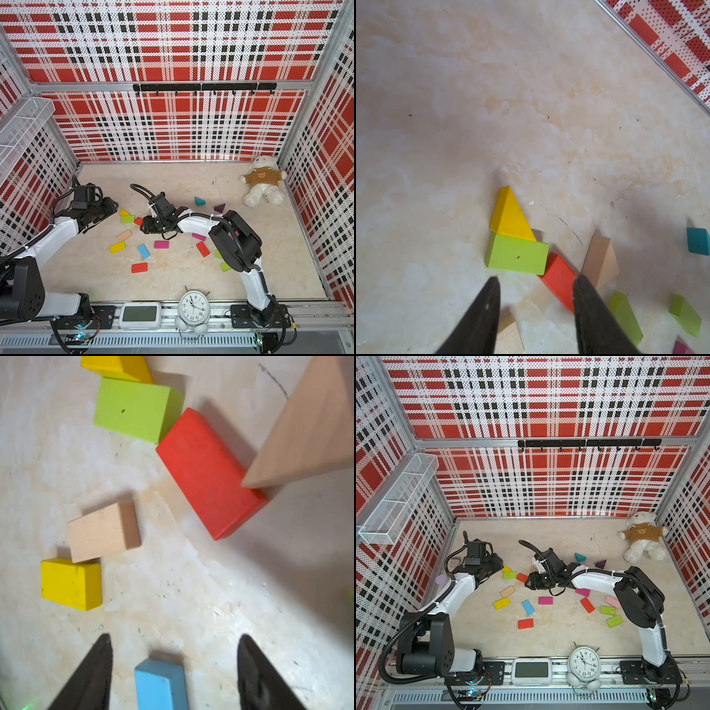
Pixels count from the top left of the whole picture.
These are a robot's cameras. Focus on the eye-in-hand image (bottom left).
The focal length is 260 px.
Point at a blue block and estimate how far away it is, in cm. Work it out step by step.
Pixel: (162, 697)
Edge pixels: (137, 702), (187, 696)
Size in the image = √((187 − 137)² + (702 − 696)²) = 50 px
True size ≈ 3.1 cm
Distance from the camera = focal length × true size ÷ size in the image = 260 × 3.1 ÷ 50 = 16.1 cm
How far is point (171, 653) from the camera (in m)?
0.160
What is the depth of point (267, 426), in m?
0.126
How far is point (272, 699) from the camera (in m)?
0.069
